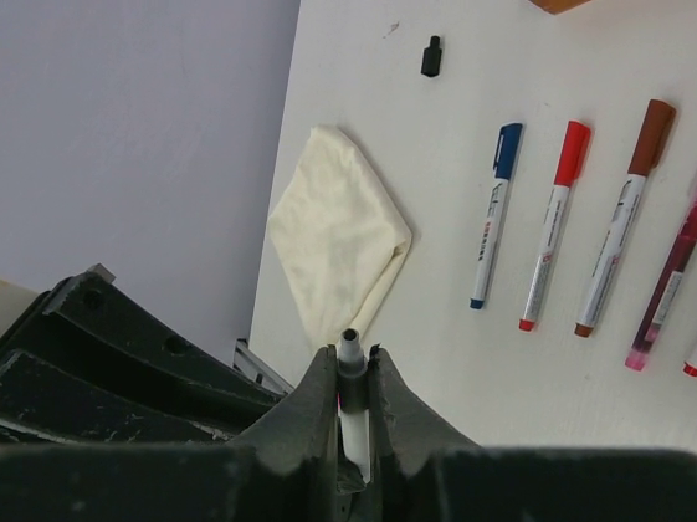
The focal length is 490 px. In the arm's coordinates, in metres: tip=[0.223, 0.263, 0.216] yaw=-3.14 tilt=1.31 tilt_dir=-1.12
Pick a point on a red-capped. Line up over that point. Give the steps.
Red-capped: at (577, 141)
Spot straight below the gripper: (675, 363)
Error right in the picture ≈ -0.039 m
Error up in the picture ≈ 0.141 m
Picture right, in the arm's axes = (cos(yaw), sin(yaw)) = (cos(-3.14), sin(-3.14)) = (-1.000, -0.002)
Picture up, in the arm's axes = (-sin(yaw), cos(yaw)) = (0.002, -1.000)
Move = error right × picture right + error up × picture up = -0.039 × (-1.000, -0.002) + 0.141 × (0.002, -1.000) = (0.039, -0.141) m
Target = tip + move = (0.223, 0.263) + (0.039, -0.141) = (0.262, 0.122) m
Distance to move = √(0.039² + (-0.141)²) = 0.146 m
Lined up already (within 0.02 m)? 0.146 ≥ 0.02, so no
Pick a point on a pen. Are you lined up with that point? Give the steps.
Pen: at (511, 132)
Spot straight below the gripper: (675, 363)
Error right in the picture ≈ -0.089 m
Error up in the picture ≈ 0.169 m
Picture right, in the arm's axes = (cos(yaw), sin(yaw)) = (cos(-3.14), sin(-3.14)) = (-1.000, -0.002)
Picture up, in the arm's axes = (-sin(yaw), cos(yaw)) = (0.002, -1.000)
Move = error right × picture right + error up × picture up = -0.089 × (-1.000, -0.002) + 0.169 × (0.002, -1.000) = (0.089, -0.169) m
Target = tip + move = (0.223, 0.263) + (0.089, -0.169) = (0.312, 0.094) m
Distance to move = √(0.089² + (-0.169)²) = 0.191 m
Lined up (within 0.02 m)? 0.191 ≥ 0.02, so no
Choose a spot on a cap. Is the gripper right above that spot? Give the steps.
Cap: at (660, 116)
Spot straight below the gripper: (675, 363)
Error right in the picture ≈ 0.011 m (as if seen from straight overhead; perspective puts the point's pixel left of the landing spot)
Error up in the picture ≈ 0.135 m
Picture right, in the arm's axes = (cos(yaw), sin(yaw)) = (cos(-3.14), sin(-3.14)) = (-1.000, -0.002)
Picture up, in the arm's axes = (-sin(yaw), cos(yaw)) = (0.002, -1.000)
Move = error right × picture right + error up × picture up = 0.011 × (-1.000, -0.002) + 0.135 × (0.002, -1.000) = (-0.011, -0.135) m
Target = tip + move = (0.223, 0.263) + (-0.011, -0.135) = (0.212, 0.128) m
Distance to move = √((-0.011)² + (-0.135)²) = 0.135 m
Lined up (within 0.02 m)? 0.135 ≥ 0.02, so no
